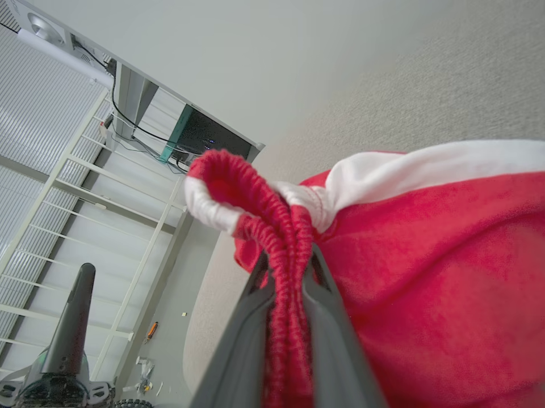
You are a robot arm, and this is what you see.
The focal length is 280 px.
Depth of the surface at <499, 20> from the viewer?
I'd estimate 21.2 centimetres.
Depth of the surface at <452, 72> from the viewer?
I'd estimate 22.8 centimetres.
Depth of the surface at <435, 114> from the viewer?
I'd estimate 21.5 centimetres.
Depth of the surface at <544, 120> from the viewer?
I'd estimate 14.3 centimetres.
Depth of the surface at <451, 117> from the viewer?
I'd estimate 20.1 centimetres.
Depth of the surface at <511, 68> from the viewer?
I'd estimate 17.9 centimetres.
